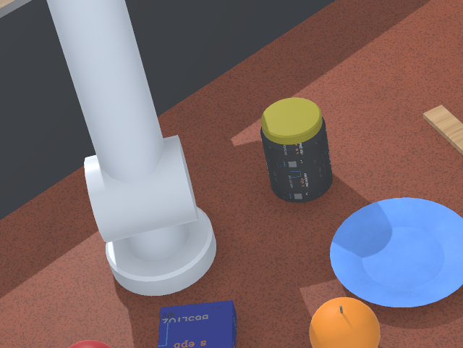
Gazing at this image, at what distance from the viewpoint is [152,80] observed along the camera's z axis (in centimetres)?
143.7

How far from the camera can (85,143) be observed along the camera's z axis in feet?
4.627

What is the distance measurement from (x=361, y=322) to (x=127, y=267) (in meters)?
0.303

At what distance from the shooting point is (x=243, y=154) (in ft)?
4.318

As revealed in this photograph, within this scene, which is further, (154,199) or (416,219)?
(416,219)

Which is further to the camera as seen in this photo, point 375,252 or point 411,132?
point 411,132

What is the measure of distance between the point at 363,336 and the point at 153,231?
0.908 feet

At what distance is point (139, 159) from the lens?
1.063 m

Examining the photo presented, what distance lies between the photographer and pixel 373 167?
1.255 meters

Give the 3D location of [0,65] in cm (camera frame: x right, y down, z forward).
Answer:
(-30.0, -14.0, 125.4)

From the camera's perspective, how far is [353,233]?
1163 millimetres

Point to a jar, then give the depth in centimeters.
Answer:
(296, 150), 116.2 centimeters

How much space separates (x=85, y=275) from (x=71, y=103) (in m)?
0.276

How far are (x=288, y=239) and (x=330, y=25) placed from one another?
1.454 feet

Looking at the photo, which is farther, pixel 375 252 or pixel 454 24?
pixel 454 24

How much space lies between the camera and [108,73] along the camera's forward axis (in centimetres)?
100.6

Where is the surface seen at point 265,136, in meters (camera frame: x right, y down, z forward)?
(0.042, -0.045, 1.178)

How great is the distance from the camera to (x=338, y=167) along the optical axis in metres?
1.267
